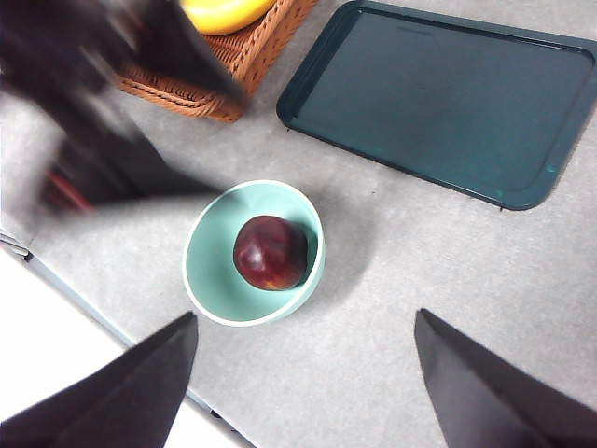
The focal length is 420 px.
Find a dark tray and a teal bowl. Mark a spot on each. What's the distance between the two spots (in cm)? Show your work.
Dark tray: at (471, 106), depth ≈ 36.7 cm
Teal bowl: at (220, 293), depth ≈ 33.6 cm
Offset across the image ≈ 26.4 cm
Depth offset = 36.7 - 33.6 = 3.1 cm
Straight-line distance = √(offset across the image² + depth offset²) = √(26.4² + 3.1²) = 26.6 cm
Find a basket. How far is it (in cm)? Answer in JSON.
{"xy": [247, 51], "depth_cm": 39.8}
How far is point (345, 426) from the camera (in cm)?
31.0
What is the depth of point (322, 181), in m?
0.393
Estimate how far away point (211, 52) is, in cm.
25.9
